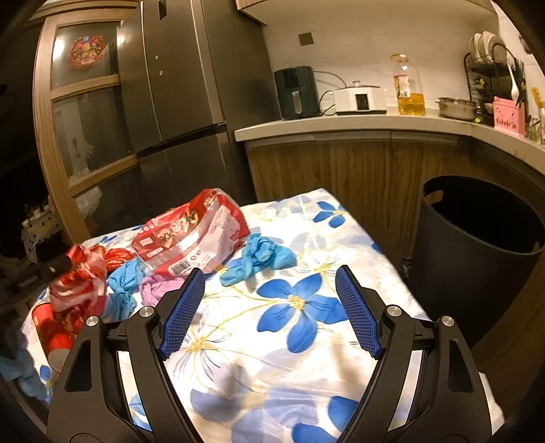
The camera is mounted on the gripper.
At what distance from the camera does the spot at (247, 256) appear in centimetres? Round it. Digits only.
24
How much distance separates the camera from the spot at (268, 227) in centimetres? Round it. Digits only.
38
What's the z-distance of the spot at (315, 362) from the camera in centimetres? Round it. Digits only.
14
